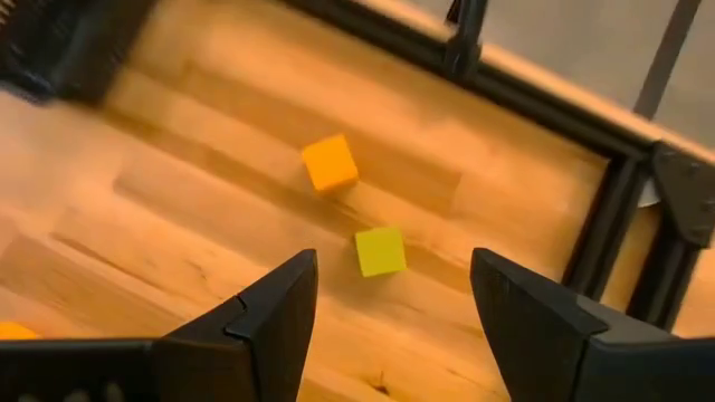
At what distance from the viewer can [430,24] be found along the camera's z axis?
27.2 centimetres

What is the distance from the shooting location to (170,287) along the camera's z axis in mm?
260

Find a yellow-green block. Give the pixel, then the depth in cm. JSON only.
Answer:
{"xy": [381, 251], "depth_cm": 23.9}

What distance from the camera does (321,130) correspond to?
0.28 m

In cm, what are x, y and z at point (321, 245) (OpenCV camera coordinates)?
(-3.3, 3.1, 26.8)

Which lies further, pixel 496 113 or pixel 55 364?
pixel 496 113

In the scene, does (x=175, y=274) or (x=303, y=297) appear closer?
(x=303, y=297)

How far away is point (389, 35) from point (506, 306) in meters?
0.24

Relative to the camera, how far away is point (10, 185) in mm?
260

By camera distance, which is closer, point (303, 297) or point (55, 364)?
point (55, 364)

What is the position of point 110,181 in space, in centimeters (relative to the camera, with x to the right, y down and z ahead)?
(-18.8, -1.6, 26.4)

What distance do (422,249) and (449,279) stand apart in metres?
0.03

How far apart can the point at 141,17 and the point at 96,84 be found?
6.0cm

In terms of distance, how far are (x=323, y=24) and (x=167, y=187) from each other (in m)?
0.17

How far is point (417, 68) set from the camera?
0.28m

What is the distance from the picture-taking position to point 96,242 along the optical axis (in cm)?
26.0

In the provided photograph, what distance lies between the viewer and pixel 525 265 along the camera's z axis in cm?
27.4

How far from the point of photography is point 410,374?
263 mm
